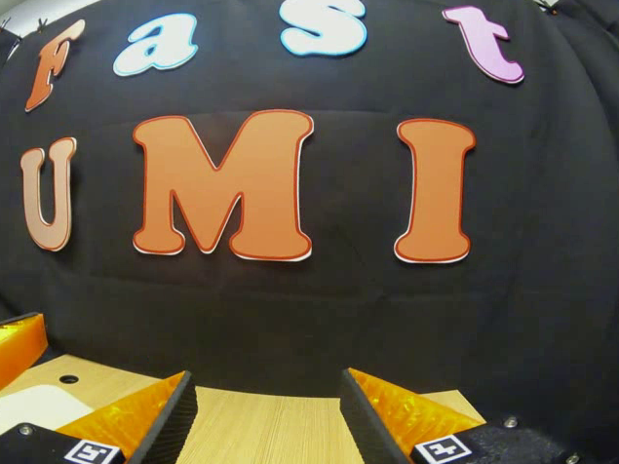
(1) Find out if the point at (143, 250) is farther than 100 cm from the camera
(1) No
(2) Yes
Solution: (1)
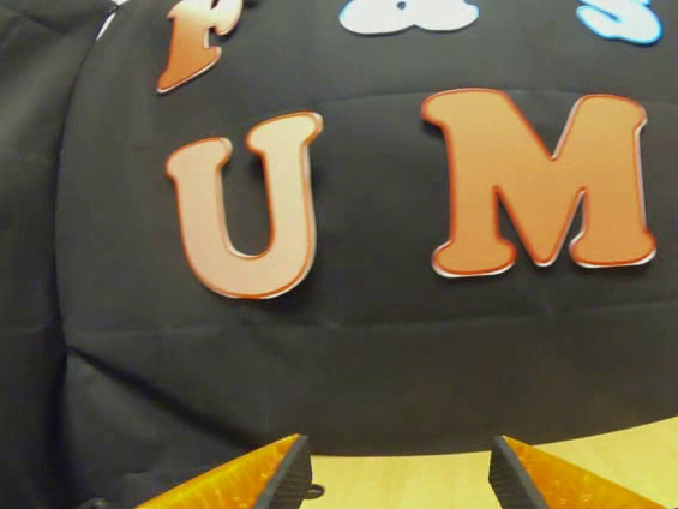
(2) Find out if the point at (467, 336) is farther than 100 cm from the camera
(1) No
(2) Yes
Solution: (1)
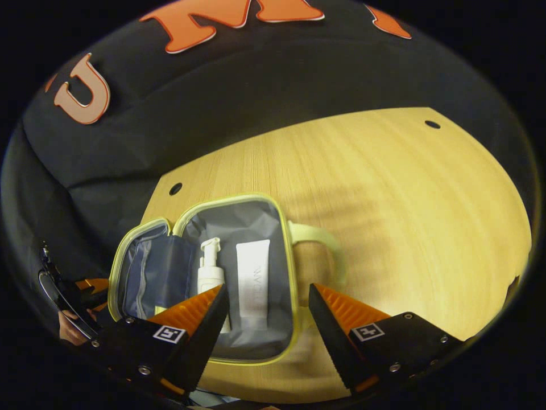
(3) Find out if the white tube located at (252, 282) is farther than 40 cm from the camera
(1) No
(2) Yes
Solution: (1)
